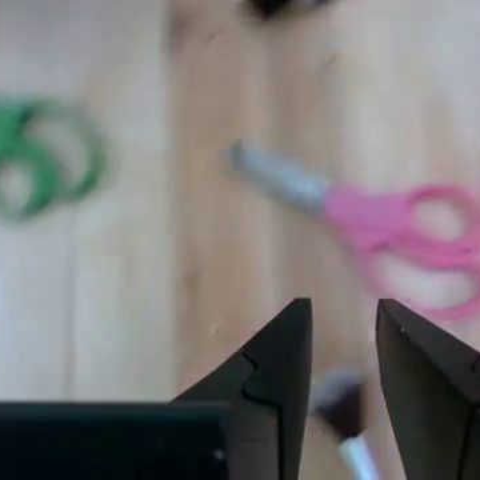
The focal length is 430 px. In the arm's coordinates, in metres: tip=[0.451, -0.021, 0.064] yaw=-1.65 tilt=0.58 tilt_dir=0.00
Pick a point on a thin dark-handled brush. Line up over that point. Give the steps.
Thin dark-handled brush: at (338, 392)
Going straight down, the gripper lands at: (338, 325)
Gap right in the image ≈ -0.001 m
Gap up in the image ≈ -0.024 m
Image right, in the arm's axes = (cos(yaw), sin(yaw)) = (cos(-1.65), sin(-1.65)) = (-0.079, -0.997)
Image up, in the arm's axes = (-sin(yaw), cos(yaw)) = (0.997, -0.079)
Move = gap right * image right + gap up * image up = -0.001 * (-0.079, -0.997) + (-0.024) * (0.997, -0.079) = (-0.024, 0.003) m
Goal = tip + move = (0.451, -0.021) + (-0.024, 0.003) = (0.427, -0.018) m
Length of the move = sqrt((-0.024)^2 + 0.003^2) = 0.024 m
Lined up before moving (within 0.02 m)? 0.024 >= 0.02, so no
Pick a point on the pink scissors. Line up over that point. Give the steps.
Pink scissors: at (371, 218)
Going straight down, the gripper lands at: (338, 325)
Gap right in the image ≈ 0.015 m
Gap up in the image ≈ 0.043 m
Image right, in the arm's axes = (cos(yaw), sin(yaw)) = (cos(-1.65), sin(-1.65)) = (-0.079, -0.997)
Image up, in the arm's axes = (-sin(yaw), cos(yaw)) = (0.997, -0.079)
Move = gap right * image right + gap up * image up = 0.015 * (-0.079, -0.997) + 0.043 * (0.997, -0.079) = (0.042, -0.018) m
Goal = tip + move = (0.451, -0.021) + (0.042, -0.018) = (0.493, -0.039) m
Length of the move = sqrt(0.042^2 + (-0.018)^2) = 0.046 m
Lined up before moving (within 0.02 m)? 0.046 >= 0.02, so no
